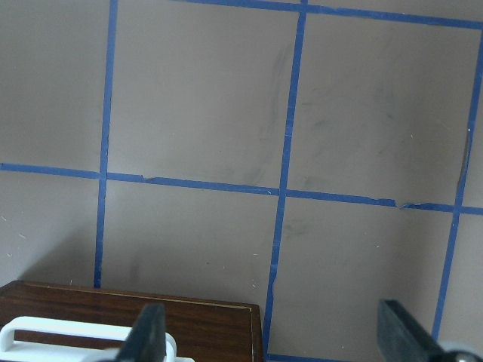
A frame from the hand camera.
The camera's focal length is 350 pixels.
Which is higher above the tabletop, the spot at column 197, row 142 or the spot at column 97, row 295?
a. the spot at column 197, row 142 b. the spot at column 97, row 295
b.

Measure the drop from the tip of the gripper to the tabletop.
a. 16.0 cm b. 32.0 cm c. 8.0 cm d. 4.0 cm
b.

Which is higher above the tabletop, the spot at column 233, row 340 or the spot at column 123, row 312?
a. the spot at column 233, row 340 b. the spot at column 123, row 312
a.

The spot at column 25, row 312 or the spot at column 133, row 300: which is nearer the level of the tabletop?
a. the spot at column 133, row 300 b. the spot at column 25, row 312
a.

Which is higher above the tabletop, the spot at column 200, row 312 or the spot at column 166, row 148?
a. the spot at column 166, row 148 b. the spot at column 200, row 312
b.

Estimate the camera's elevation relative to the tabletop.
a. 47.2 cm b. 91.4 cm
a.

